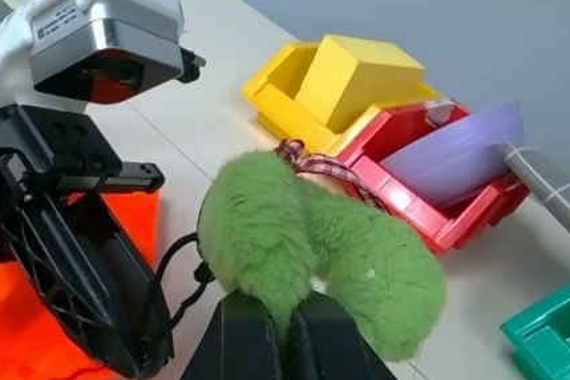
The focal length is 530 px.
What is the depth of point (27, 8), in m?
0.18
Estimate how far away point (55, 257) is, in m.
0.18
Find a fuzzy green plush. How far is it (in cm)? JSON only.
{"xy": [274, 230], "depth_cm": 9.6}
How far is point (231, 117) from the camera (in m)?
0.51
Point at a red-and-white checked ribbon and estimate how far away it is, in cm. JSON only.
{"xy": [292, 150], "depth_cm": 43.7}
